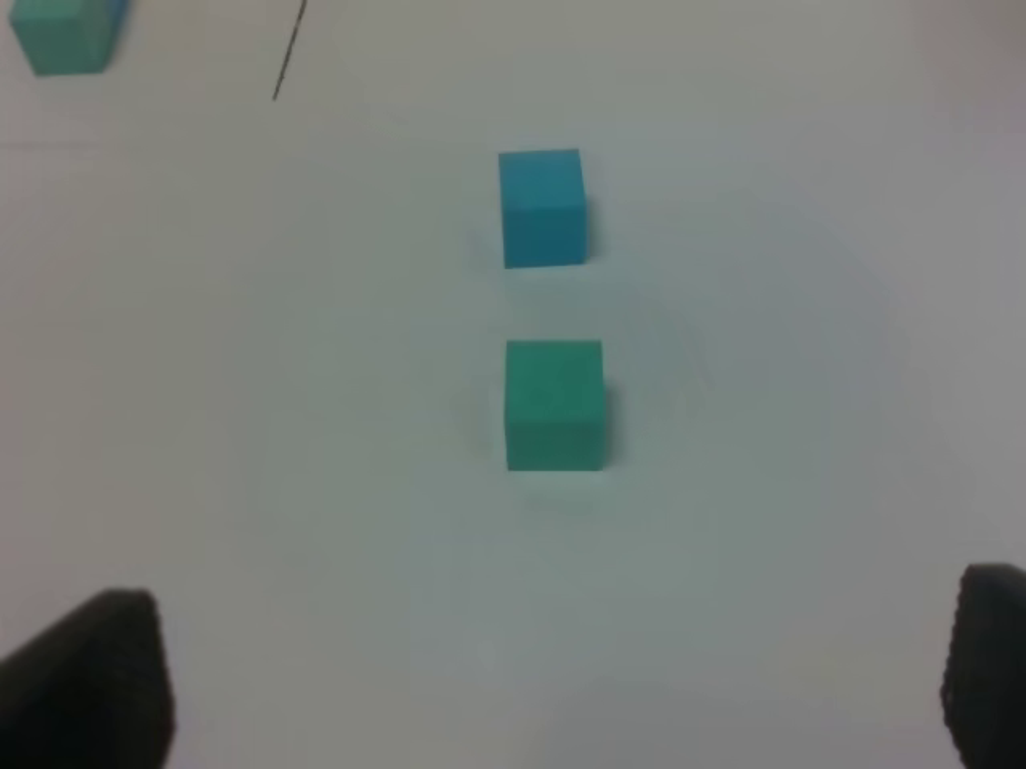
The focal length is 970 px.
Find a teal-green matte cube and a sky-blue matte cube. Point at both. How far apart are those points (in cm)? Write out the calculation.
Teal-green matte cube: at (555, 402), depth ≈ 39.0 cm
Sky-blue matte cube: at (541, 209), depth ≈ 45.6 cm
Difference across the image ≈ 9.0 cm
Depth difference = 45.6 - 39.0 = 6.6 cm
Total distance = sqrt(difference across the image^2 + depth difference^2) = sqrt(9.0^2 + 6.6^2) = 11.2 cm
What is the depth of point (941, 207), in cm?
51.4
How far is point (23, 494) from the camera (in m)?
0.406
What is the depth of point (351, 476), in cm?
41.1
